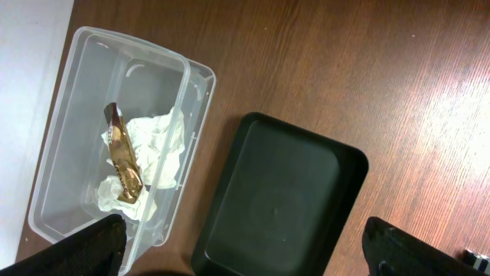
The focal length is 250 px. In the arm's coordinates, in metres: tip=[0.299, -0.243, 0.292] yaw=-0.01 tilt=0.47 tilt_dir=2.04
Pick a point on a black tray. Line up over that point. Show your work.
Black tray: pixel (293, 175)
Going straight down, the gripper lands at: (287, 158)
Offset right in the image: about 0.009 m
Offset up in the image: about -0.027 m
Image right, in the arm's axes = (cos(yaw), sin(yaw)) = (cos(-0.01), sin(-0.01)) = (1.000, -0.010)
Image up, in the arm's axes = (-sin(yaw), cos(yaw)) = (0.010, 1.000)
Move = offset right * image right + offset up * image up = 0.009 * (1.000, -0.010) + (-0.027) * (0.010, 1.000) = (0.009, -0.027) m
Target = tip + move = (0.299, -0.243) + (0.009, -0.027) = (0.308, -0.270) m
Length of the move = sqrt(0.009^2 + (-0.027)^2) = 0.028 m
Lined up to begin with (within 0.02 m)? 0.028 >= 0.02, so no
